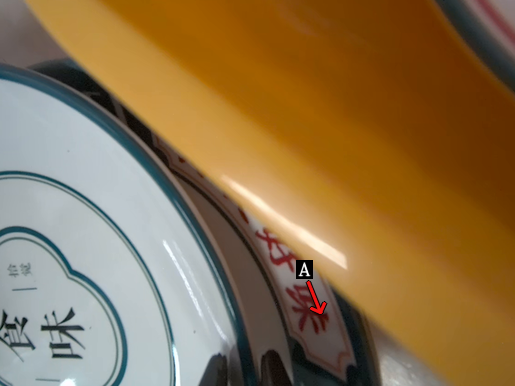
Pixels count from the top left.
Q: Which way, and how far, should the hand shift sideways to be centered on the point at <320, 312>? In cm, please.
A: Right 2.1 cm
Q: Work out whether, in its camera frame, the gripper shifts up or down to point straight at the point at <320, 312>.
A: Up
